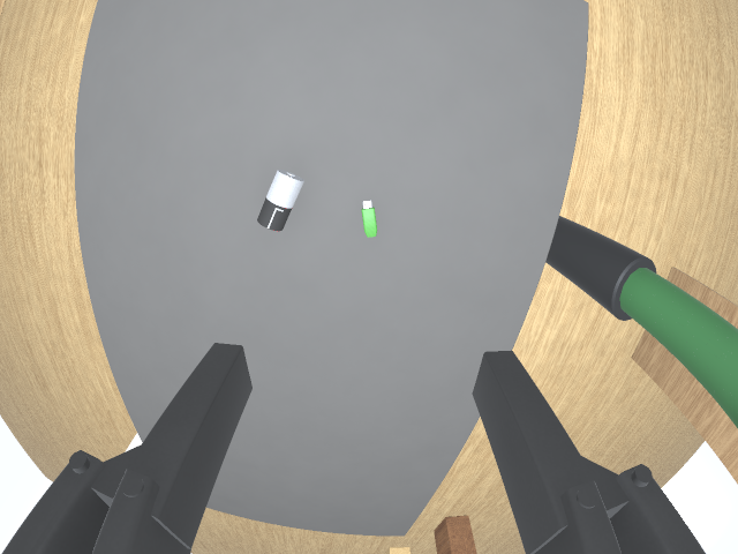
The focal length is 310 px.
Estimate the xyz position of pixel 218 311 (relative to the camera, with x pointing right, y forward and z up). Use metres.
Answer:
(-0.170, 0.327, -0.038)

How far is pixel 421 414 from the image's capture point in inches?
15.30

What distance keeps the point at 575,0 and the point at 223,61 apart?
14.68 inches

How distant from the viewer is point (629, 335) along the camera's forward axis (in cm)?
111.2

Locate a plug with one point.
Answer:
(369,218)

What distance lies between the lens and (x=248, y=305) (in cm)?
32.4

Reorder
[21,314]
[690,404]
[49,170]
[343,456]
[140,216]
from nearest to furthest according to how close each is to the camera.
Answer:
1. [140,216]
2. [343,456]
3. [690,404]
4. [49,170]
5. [21,314]

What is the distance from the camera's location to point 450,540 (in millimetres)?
1501

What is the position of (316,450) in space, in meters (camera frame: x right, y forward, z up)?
(-0.079, 0.420, -0.262)

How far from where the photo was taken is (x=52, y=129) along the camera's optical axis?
726 mm

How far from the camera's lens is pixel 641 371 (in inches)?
47.80

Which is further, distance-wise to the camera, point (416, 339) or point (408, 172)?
point (416, 339)

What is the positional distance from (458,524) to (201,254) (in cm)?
230.0

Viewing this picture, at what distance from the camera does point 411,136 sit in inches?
10.22

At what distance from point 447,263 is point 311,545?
9.265 ft

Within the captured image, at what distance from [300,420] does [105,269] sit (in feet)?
1.091

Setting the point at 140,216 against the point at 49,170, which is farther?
the point at 49,170

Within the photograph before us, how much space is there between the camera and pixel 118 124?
0.786 ft

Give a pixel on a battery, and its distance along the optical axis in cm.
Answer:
(279,200), 25.6 cm
